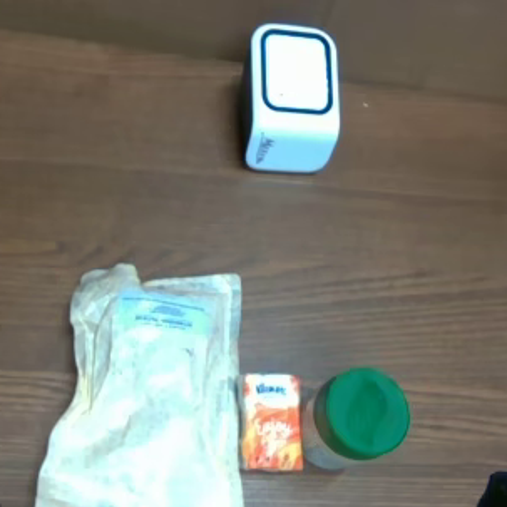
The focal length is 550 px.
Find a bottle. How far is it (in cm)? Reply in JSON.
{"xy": [355, 417], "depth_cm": 39.2}
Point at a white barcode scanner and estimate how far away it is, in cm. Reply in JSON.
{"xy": [291, 66], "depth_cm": 52.7}
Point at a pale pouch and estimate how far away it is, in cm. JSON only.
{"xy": [139, 482], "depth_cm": 40.3}
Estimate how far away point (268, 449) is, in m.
0.429
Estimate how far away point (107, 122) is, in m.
0.555
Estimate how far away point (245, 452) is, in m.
0.425
